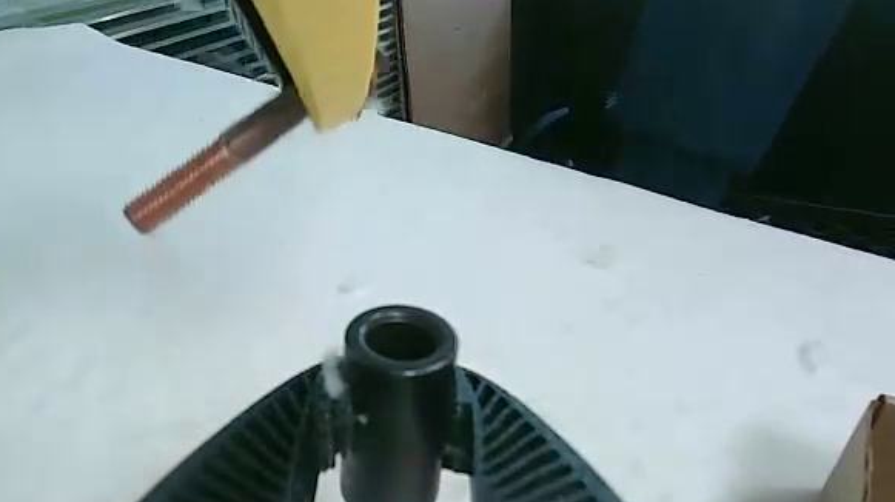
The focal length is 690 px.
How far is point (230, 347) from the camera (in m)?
0.318
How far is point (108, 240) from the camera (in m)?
0.388
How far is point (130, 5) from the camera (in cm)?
81.4
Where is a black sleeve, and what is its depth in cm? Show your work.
Position in the image: (396, 407)
Edge pixels: (348, 414), (455, 414)
Size in the image = 455 - 348 = 107 px
Real size ~ 2.0 cm
Depth = focal length * real size / size in the image = 690 * 2.0 / 107 = 12.9 cm
